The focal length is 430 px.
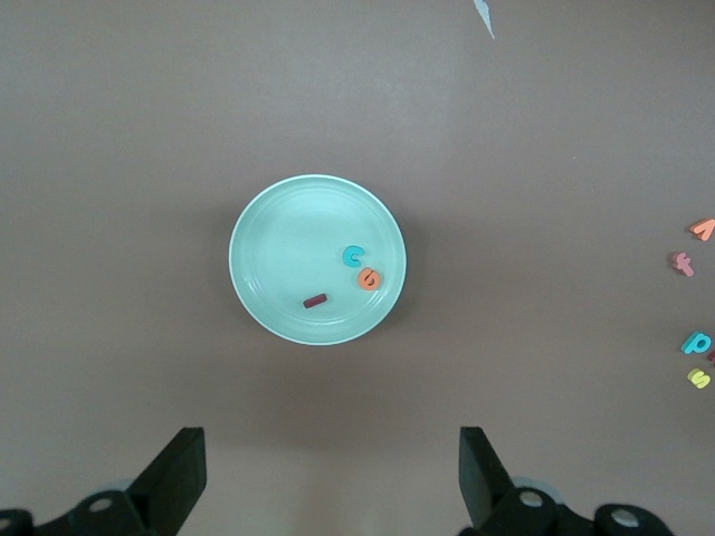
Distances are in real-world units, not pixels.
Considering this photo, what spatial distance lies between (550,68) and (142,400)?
62.4 cm

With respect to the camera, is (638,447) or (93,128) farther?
(638,447)

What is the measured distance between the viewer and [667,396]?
22.49 inches

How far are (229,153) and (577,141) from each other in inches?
15.14

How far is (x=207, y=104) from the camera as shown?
0.46 m

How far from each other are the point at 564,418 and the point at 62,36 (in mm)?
738

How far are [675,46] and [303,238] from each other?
0.45m

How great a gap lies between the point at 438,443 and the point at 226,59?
533mm

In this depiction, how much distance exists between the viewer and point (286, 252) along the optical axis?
1.647ft

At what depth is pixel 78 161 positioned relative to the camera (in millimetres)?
472

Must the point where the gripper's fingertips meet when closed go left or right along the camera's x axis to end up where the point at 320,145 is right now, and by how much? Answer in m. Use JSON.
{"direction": "left", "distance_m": 0.034}

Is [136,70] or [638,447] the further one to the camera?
[638,447]

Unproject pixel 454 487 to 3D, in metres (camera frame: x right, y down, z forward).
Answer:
(0.131, 0.301, 0.605)

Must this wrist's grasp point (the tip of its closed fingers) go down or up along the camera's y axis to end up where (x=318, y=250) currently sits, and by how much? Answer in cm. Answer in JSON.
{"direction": "up", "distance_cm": 8.8}

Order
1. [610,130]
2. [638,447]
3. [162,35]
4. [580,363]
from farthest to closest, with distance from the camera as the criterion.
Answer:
[638,447]
[580,363]
[610,130]
[162,35]

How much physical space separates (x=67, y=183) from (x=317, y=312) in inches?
12.40

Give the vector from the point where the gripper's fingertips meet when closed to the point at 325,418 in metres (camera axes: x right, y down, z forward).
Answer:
(-0.036, 0.129, 0.405)

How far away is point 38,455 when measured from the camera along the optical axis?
0.57 metres

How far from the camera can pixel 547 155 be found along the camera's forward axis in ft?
1.58

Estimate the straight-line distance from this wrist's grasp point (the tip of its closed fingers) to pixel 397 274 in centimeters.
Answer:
33.9

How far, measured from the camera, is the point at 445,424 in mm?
576

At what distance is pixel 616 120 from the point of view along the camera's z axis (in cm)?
47.2

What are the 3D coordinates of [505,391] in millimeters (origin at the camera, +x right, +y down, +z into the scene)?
(189, 155, 563)

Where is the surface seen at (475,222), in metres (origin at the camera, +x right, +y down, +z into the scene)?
(0.132, -0.058, 0.501)

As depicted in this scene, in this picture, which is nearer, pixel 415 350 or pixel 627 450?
pixel 415 350

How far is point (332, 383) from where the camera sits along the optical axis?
0.56 meters

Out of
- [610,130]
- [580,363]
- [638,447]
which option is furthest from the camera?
[638,447]
